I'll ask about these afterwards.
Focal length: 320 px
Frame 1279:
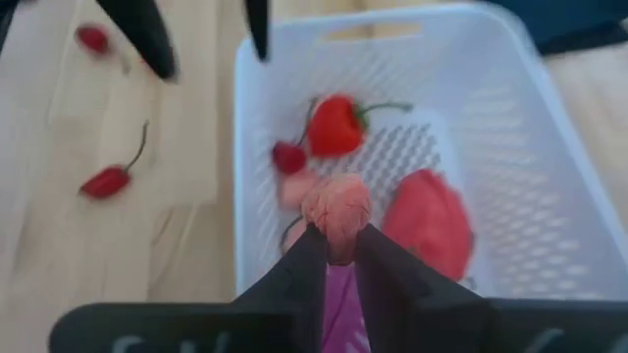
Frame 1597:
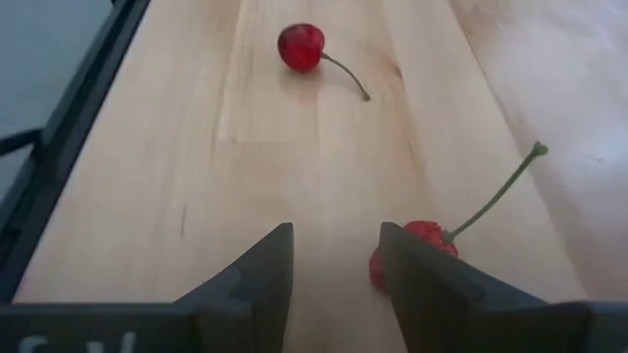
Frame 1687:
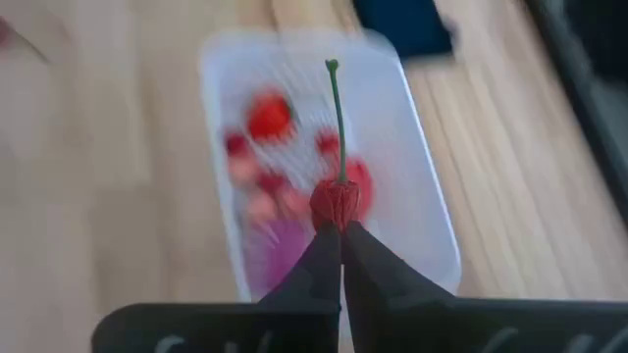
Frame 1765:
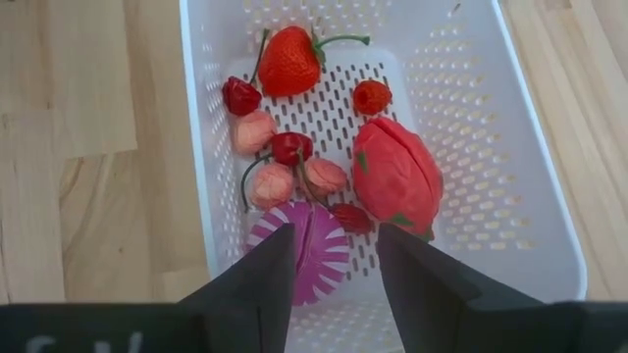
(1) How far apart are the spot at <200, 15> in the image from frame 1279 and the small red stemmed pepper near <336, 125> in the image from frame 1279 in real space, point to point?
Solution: Just about 192 mm.
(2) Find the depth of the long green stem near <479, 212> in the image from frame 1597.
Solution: 125 mm or so.
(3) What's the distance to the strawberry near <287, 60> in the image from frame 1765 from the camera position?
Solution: Around 189 mm.
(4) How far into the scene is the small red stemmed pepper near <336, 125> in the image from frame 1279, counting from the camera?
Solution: 204 mm.
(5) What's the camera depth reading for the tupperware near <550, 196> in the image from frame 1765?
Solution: Depth: 124 mm.
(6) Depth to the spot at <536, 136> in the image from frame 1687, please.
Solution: 402 mm or so.
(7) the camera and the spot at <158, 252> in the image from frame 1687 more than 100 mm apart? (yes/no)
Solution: Yes.
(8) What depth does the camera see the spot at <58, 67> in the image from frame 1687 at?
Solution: Around 259 mm.
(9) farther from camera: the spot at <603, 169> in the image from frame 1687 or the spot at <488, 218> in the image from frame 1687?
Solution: The spot at <603, 169> in the image from frame 1687, it's more distant.
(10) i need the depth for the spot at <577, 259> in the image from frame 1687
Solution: Somewhere near 364 mm.
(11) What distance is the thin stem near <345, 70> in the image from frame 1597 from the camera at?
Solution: Depth: 167 mm.
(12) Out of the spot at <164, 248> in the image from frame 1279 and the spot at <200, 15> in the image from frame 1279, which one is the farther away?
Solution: The more distant is the spot at <200, 15> in the image from frame 1279.
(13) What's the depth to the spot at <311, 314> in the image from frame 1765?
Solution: It's about 184 mm away.
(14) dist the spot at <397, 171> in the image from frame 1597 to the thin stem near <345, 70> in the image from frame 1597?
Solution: The distance is about 65 mm.
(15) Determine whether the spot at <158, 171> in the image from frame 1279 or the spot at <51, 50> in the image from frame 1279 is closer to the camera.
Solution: The spot at <158, 171> in the image from frame 1279, it seems.
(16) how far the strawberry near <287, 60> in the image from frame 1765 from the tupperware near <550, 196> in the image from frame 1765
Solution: 148 mm
